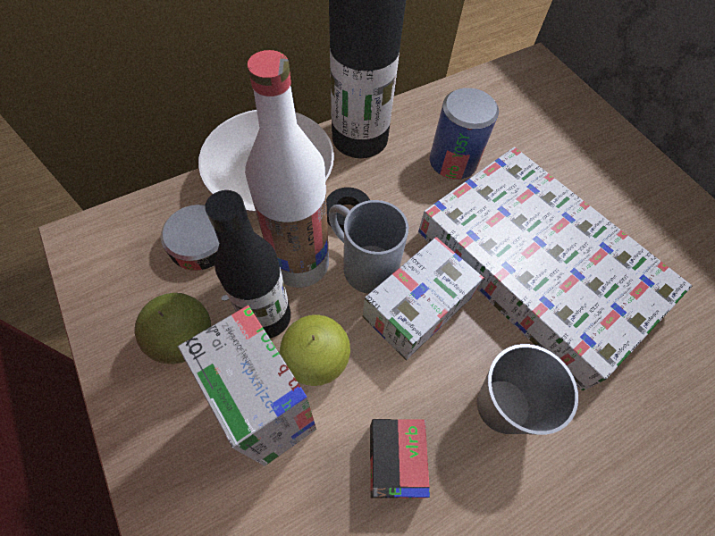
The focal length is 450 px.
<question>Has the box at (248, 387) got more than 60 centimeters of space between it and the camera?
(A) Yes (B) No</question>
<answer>B</answer>
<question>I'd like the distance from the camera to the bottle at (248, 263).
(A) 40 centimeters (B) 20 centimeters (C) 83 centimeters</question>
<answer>A</answer>
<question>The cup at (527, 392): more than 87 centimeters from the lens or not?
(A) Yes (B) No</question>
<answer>B</answer>
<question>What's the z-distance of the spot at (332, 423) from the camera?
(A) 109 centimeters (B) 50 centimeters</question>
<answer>B</answer>
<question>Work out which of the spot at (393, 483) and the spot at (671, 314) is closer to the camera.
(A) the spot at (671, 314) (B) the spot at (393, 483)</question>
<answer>B</answer>
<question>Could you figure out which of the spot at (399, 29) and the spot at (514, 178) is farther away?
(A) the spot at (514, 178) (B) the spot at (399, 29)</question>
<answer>A</answer>
